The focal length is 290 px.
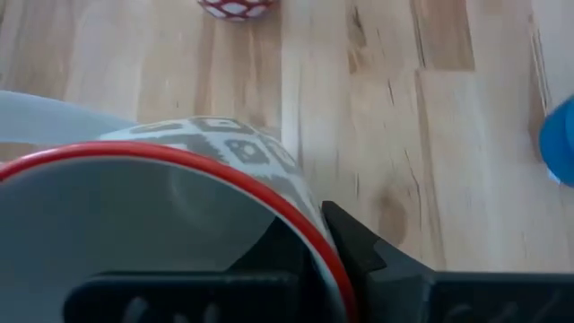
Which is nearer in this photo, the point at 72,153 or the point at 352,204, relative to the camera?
the point at 72,153

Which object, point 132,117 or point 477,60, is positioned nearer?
point 132,117

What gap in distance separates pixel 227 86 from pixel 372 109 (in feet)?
0.307

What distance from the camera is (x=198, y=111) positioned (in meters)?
0.179

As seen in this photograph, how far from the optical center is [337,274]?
0.065m

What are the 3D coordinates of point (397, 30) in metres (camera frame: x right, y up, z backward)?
(0.075, 0.092, -0.199)

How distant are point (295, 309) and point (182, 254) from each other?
4.16 inches

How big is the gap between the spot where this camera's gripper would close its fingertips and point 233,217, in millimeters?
42

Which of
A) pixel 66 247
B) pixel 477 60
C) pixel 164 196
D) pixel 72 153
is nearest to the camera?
pixel 72 153

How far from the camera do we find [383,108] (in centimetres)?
18.7

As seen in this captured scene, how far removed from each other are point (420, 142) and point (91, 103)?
0.205m

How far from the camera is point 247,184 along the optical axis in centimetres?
6.5

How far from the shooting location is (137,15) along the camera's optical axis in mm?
189

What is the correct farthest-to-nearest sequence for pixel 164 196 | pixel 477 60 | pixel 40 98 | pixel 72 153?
pixel 477 60 > pixel 40 98 > pixel 164 196 > pixel 72 153

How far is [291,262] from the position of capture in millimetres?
62

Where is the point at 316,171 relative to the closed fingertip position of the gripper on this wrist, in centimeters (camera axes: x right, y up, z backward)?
(0.6, 1.4, -6.6)

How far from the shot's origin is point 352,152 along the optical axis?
0.590ft

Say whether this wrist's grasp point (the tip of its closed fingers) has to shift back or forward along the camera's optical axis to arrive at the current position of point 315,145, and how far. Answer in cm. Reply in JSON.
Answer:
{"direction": "forward", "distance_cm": 7.0}

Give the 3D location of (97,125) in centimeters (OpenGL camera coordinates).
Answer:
(-11.4, 2.3, -17.1)

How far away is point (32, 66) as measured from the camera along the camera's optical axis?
17.8cm

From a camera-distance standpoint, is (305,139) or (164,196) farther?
(305,139)

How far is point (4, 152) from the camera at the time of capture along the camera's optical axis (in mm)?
172

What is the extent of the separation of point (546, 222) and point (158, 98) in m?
0.253

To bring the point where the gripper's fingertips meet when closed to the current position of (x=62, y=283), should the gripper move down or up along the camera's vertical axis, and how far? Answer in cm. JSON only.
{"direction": "down", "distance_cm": 2.3}

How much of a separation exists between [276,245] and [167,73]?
0.509 ft

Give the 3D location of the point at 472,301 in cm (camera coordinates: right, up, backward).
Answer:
(2.4, -1.8, -3.7)

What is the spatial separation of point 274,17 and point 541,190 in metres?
0.206
